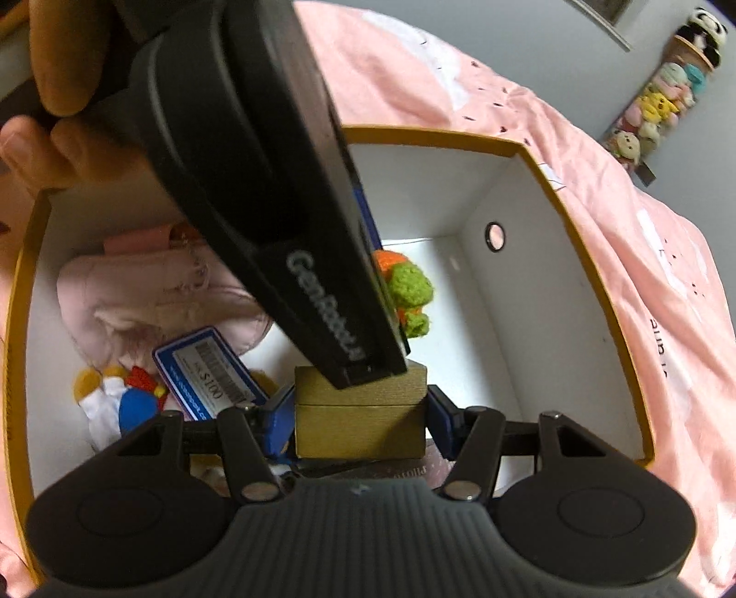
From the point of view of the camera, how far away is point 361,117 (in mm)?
228

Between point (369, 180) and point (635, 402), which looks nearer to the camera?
point (635, 402)

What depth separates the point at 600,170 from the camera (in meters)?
0.39

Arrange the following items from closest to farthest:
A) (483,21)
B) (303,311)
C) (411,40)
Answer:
(303,311) → (411,40) → (483,21)

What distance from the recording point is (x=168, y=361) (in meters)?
0.13

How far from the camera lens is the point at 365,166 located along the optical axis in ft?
0.58

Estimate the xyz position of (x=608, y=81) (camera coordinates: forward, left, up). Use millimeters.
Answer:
(1108, -1227, 1133)

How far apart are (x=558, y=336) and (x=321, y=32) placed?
312 millimetres

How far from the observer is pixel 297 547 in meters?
0.04

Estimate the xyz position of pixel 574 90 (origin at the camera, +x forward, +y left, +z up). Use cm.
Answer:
(119.1, -102.4, 105.4)

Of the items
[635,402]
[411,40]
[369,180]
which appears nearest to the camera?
[635,402]

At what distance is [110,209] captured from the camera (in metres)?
0.13

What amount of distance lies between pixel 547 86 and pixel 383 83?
1498 millimetres

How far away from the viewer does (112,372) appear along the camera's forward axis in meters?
0.14

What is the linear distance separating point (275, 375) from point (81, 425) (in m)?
0.12

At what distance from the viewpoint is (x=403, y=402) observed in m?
0.12

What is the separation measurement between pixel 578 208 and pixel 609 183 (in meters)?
0.15

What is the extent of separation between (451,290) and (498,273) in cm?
3.8

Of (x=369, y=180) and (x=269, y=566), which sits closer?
(x=269, y=566)

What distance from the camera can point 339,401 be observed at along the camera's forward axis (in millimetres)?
117

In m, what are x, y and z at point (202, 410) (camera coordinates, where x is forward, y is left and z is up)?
(0.132, 0.068, -0.044)

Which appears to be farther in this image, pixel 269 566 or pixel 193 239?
pixel 193 239
